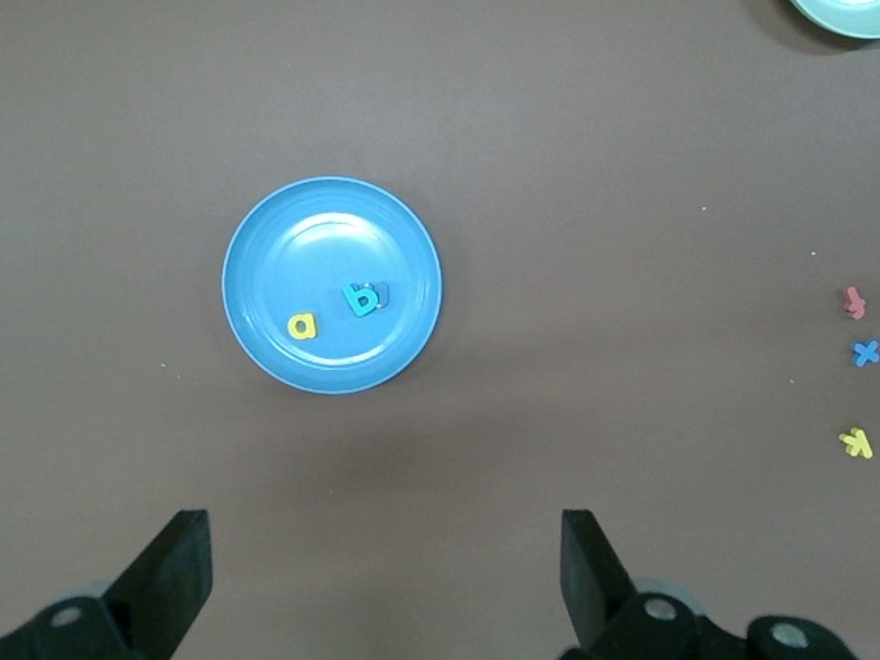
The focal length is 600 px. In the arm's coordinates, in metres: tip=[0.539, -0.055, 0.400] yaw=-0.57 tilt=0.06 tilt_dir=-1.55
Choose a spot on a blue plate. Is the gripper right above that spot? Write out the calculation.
Blue plate: at (330, 249)
Where the gripper would land: (400, 306)
Gap right in the image ≈ -0.063 m
Gap up in the image ≈ 0.054 m
Image right, in the arm's axes = (cos(yaw), sin(yaw)) = (cos(-0.57), sin(-0.57)) = (0.842, -0.540)
Image up, in the arm's axes = (-sin(yaw), cos(yaw)) = (0.540, 0.842)
Move = gap right × image right + gap up × image up = -0.063 × (0.842, -0.540) + 0.054 × (0.540, 0.842) = (-0.024, 0.079) m
Goal = tip + move = (0.539, -0.055) + (-0.024, 0.079) = (0.515, 0.024) m
Length of the move = √((-0.024)² + 0.079²) = 0.083 m
Lined up (within 0.02 m)? 0.083 ≥ 0.02, so no
